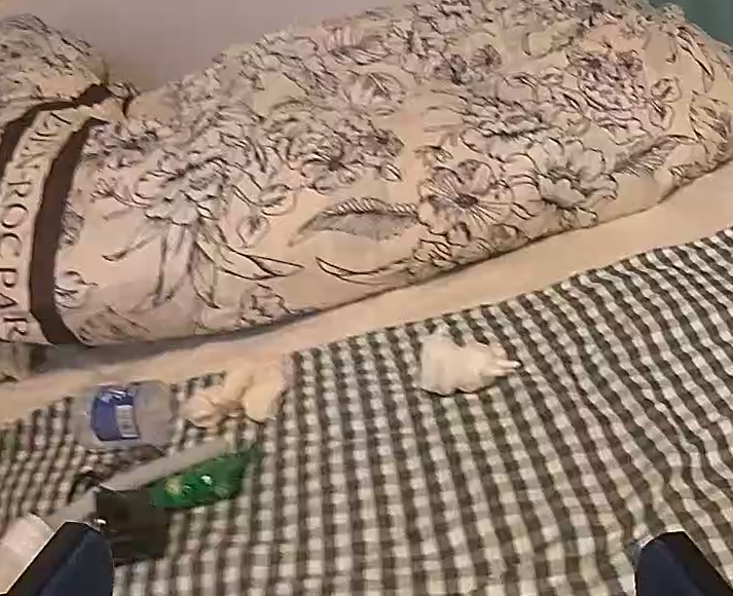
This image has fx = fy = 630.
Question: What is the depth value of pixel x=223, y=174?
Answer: 66.8 cm

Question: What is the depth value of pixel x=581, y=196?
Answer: 67.2 cm

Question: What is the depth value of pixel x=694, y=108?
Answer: 70.3 cm

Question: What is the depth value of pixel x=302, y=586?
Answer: 36.4 cm

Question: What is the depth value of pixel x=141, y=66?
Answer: 128.2 cm

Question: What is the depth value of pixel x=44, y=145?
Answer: 68.5 cm

